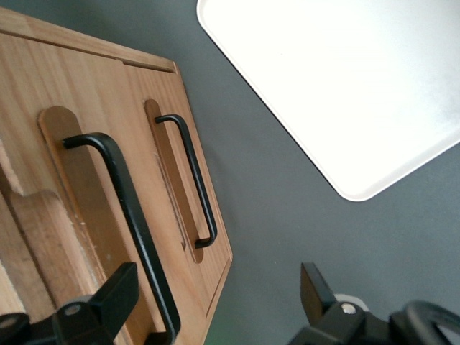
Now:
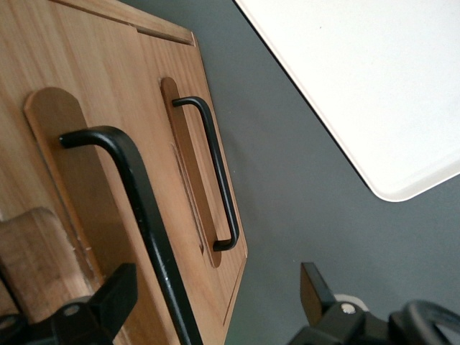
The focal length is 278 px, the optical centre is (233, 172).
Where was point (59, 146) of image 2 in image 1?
[62, 147]
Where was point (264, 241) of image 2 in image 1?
[247, 245]
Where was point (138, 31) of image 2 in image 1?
[124, 63]
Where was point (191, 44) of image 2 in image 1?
[173, 71]
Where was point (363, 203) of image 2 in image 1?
[332, 204]
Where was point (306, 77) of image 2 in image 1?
[273, 96]
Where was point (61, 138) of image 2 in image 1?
[63, 141]
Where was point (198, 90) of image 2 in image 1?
[180, 110]
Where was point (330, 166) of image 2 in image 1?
[300, 172]
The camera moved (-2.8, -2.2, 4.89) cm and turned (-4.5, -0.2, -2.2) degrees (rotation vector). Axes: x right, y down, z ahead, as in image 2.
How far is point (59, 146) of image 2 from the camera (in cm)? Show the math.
In image 1: (62, 147)
Lens distortion: small
With the camera's turn undone = (62, 147) rotated by (4.5, 0.2, 2.2) degrees = (63, 118)
Disparity in y = 118 − 146 = -28 px
Pixels from centre = 118 − 172 = -54 px
Depth = (focal length × move down − pixels from centre × move ahead) / disparity = (278 × (-2.2) − (-54) × 4.89) / (-28) = (-611.6 − (-264.06)) / (-28) = -347.54 / (-28) = 12.4 cm
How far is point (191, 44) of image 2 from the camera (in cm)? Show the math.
In image 1: (173, 71)
Lens distortion: small
With the camera's turn undone = (173, 71) rotated by (4.5, 0.2, 2.2) degrees = (177, 43)
Disparity in x = 177 − 191 = -14 px
Pixels from centre = 177 − 233 = -56 px
Depth = (focal length × move right − pixels from centre × move ahead) / disparity = (278 × (-2.8) − (-56) × 4.89) / (-14) = (-778.4 − (-273.84)) / (-14) = -504.56 / (-14) = 36.0 cm
